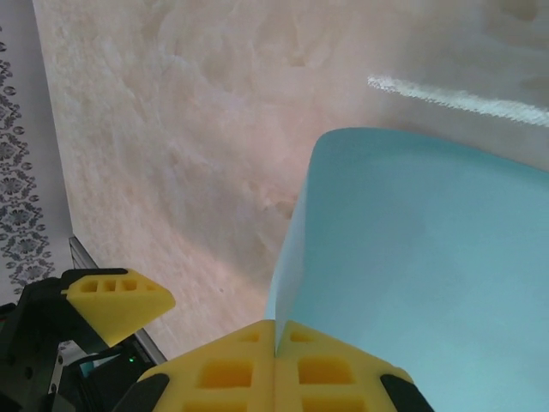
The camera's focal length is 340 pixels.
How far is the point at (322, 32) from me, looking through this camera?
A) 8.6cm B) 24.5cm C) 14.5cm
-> C
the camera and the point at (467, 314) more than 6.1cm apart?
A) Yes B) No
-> A
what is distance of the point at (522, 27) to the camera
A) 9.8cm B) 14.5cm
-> A
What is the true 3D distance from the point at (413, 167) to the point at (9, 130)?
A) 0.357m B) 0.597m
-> B
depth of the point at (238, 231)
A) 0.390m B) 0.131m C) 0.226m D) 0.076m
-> C
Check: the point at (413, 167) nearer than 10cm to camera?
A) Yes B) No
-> B
